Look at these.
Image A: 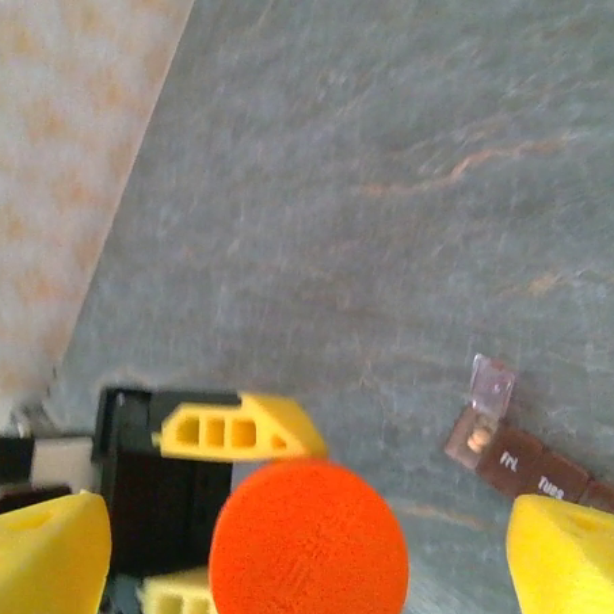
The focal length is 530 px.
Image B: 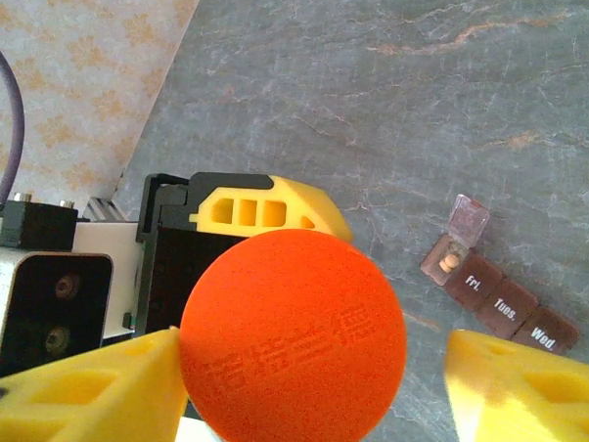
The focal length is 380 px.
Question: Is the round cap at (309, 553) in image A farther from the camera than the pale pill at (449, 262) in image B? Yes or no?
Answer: no

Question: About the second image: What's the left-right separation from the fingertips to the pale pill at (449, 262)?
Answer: 10.8 centimeters to the right

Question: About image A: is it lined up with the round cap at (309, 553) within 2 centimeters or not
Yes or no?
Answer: no

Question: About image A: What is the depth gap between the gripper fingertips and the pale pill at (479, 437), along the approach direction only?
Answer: 21.2 centimeters

